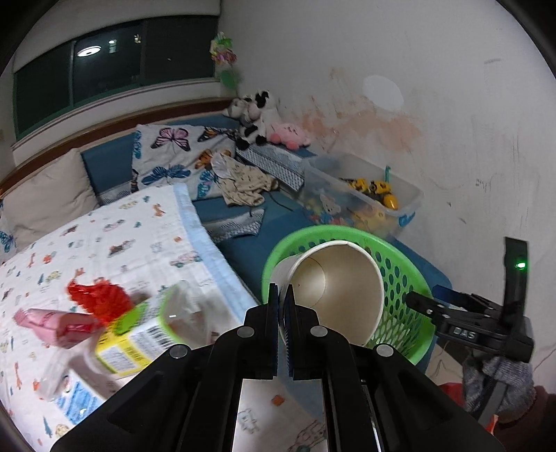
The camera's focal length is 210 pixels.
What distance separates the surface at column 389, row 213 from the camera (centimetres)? I'd say 55.5cm.
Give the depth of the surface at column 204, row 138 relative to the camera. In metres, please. 1.019m from the camera.
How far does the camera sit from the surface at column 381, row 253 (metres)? I'd say 0.357m.
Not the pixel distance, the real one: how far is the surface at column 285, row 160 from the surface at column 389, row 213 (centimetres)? It comes to 60.0cm.
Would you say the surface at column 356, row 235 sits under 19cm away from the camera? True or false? False.
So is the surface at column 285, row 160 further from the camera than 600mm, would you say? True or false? True.
